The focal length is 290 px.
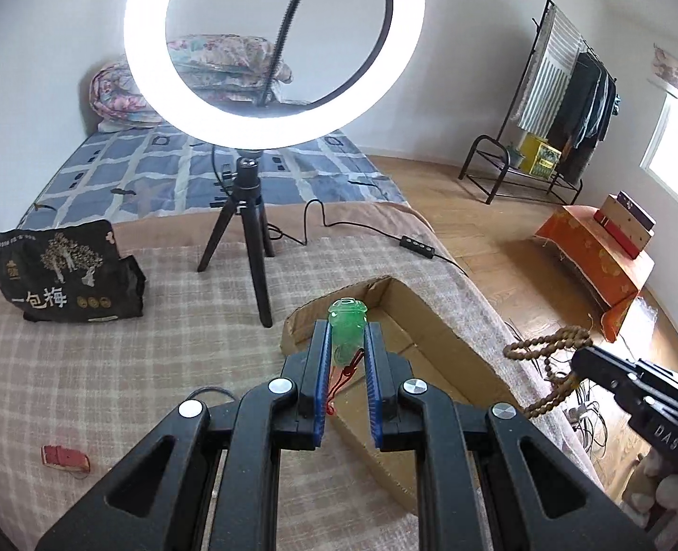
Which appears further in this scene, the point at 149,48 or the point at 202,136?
the point at 202,136

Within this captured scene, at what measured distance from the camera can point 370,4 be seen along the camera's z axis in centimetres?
102.3

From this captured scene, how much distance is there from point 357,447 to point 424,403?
0.211 metres

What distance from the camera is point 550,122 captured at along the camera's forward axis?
147.8 cm

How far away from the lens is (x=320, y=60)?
4.026 feet

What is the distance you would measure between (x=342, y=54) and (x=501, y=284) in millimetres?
1391

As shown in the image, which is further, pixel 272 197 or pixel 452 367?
pixel 272 197

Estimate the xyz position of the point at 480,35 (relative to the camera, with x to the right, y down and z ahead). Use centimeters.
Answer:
(92.2, -154.4, 124.3)

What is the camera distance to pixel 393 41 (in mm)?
204

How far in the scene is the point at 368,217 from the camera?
58.7cm

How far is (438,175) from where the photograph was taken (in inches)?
70.56

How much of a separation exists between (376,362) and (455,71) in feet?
6.679

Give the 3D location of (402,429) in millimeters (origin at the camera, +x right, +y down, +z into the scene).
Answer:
(16, 41, 68)

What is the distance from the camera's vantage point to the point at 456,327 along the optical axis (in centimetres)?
41.8

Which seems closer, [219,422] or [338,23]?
[219,422]

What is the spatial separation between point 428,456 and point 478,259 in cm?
127.3

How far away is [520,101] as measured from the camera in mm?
1319
